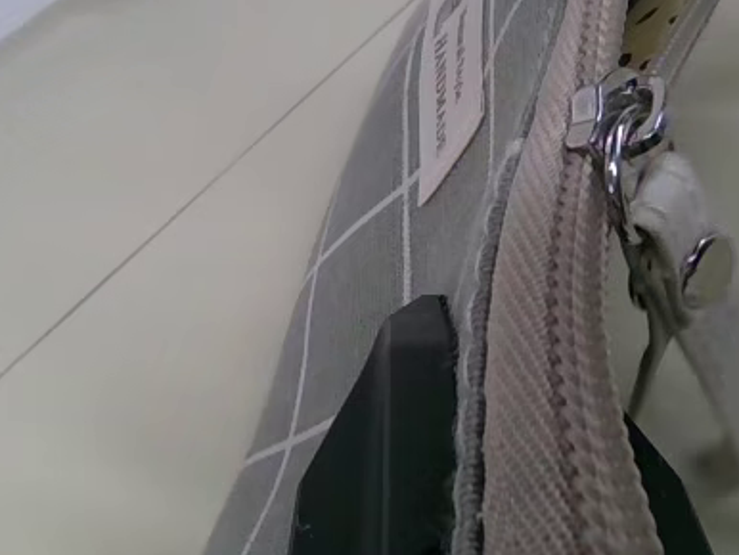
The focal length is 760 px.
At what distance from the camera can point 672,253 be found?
0.235 feet

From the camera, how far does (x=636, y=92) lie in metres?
0.074

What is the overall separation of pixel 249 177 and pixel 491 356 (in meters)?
0.205

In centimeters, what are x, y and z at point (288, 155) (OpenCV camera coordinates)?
(-2.8, -4.2, 25.9)

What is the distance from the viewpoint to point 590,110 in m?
0.075

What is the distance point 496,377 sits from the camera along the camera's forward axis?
65 millimetres

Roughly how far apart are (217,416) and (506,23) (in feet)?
0.369

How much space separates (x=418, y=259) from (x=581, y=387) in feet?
0.193

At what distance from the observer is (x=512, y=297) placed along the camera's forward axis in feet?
0.223

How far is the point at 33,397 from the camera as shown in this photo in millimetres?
223

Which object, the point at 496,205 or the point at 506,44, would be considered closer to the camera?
the point at 496,205

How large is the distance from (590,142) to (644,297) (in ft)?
0.059

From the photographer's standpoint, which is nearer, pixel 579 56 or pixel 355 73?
pixel 579 56

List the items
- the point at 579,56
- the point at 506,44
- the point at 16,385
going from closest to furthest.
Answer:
the point at 579,56, the point at 506,44, the point at 16,385

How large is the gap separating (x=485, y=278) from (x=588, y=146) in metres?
0.017

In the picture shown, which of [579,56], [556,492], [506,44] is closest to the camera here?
[556,492]

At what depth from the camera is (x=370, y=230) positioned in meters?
0.142

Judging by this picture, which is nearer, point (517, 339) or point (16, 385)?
point (517, 339)

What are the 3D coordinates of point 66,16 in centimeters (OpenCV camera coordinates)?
(-20.9, -18.1, 52.0)

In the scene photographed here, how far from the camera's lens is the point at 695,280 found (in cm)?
7.4

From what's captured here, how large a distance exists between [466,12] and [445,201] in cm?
4.2

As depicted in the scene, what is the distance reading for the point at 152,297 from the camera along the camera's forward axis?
0.233m

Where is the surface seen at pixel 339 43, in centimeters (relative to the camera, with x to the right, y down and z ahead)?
(-1.2, -9.5, 30.4)
